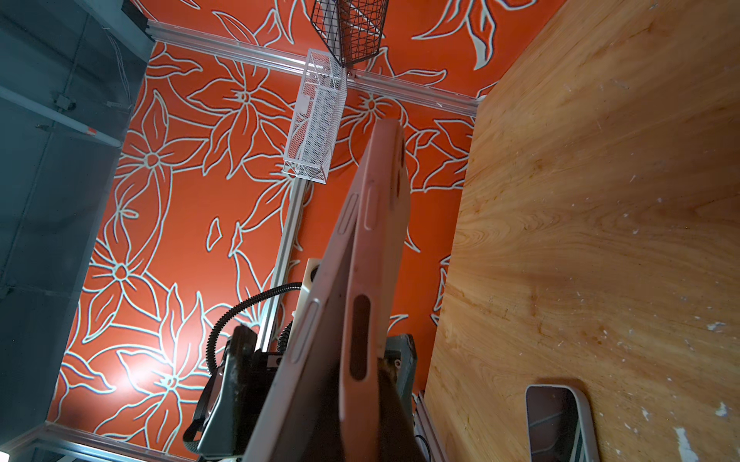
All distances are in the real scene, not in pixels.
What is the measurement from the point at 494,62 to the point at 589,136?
0.377 m

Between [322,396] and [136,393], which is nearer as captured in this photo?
[322,396]

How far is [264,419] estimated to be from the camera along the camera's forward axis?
0.069 m

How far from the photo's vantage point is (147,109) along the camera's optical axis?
72.6cm

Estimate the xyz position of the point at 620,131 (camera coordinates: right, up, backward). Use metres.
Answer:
(0.254, 0.085, -0.254)

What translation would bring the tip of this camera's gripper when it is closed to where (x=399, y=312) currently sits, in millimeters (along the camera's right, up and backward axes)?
(100, -171, -597)

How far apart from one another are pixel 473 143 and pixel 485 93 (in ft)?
0.462

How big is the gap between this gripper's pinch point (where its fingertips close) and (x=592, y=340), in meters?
0.261

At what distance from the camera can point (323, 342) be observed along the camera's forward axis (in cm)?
7.7

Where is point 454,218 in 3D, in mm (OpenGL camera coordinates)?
(256, 14, -714)

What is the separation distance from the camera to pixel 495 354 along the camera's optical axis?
0.378 metres

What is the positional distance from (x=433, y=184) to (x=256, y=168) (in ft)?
1.610

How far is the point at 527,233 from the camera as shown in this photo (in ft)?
1.197

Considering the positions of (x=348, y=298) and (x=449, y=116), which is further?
(x=449, y=116)

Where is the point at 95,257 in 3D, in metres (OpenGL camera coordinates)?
(-0.709, -0.085, -0.691)

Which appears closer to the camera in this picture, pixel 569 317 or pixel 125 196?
pixel 569 317

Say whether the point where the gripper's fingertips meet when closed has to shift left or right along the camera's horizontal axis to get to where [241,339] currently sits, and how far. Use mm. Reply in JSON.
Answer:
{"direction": "left", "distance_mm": 64}

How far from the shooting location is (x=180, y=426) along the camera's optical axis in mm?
657

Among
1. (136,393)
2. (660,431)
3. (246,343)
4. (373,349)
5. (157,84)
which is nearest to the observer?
(373,349)

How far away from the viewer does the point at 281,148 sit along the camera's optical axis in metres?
0.722

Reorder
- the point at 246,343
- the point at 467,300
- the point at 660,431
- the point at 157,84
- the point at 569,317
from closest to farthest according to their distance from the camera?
the point at 246,343 → the point at 660,431 → the point at 569,317 → the point at 467,300 → the point at 157,84

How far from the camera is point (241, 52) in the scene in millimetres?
732

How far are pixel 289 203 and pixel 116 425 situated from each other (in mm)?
682

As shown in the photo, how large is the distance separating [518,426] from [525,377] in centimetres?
5.3

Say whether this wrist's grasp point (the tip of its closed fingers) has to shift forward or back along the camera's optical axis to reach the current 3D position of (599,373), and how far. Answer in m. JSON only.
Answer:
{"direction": "forward", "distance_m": 0.130}

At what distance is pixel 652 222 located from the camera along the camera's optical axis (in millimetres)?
209

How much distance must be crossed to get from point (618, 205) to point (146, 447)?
1038 millimetres
